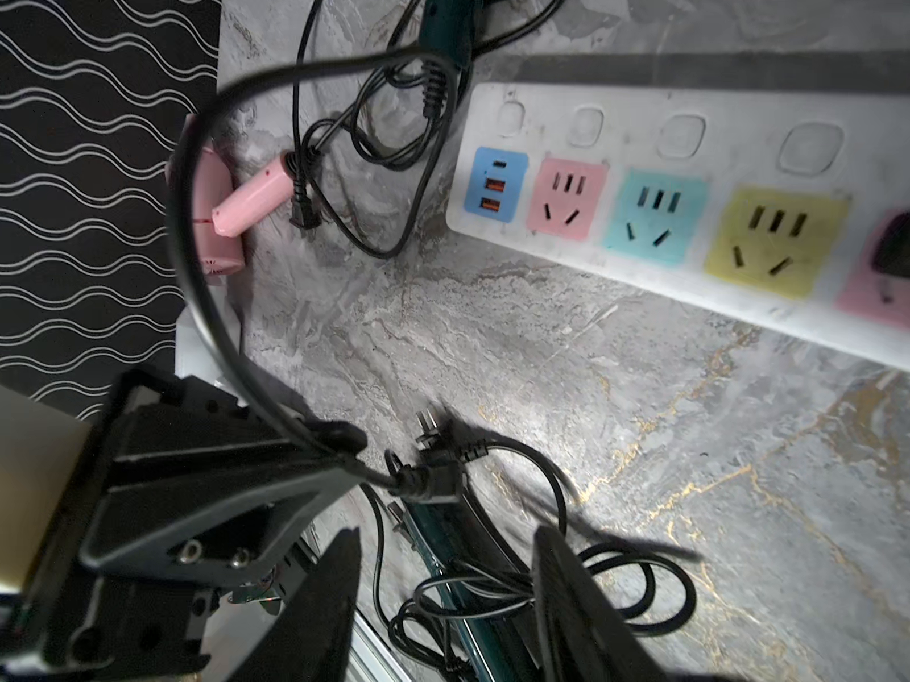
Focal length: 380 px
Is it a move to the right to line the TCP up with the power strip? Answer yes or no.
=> Yes
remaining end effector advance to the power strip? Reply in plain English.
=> The power strip is 97 millimeters ahead.
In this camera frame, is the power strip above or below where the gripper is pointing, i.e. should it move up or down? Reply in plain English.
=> In the picture, up.
